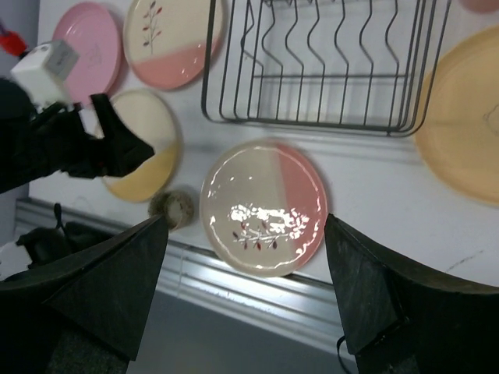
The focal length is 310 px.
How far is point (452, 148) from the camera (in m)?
0.36
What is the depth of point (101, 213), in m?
0.62
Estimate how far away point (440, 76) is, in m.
0.36
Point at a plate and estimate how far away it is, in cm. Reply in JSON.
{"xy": [263, 202], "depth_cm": 46.8}
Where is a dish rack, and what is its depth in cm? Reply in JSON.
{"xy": [307, 64], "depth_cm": 43.6}
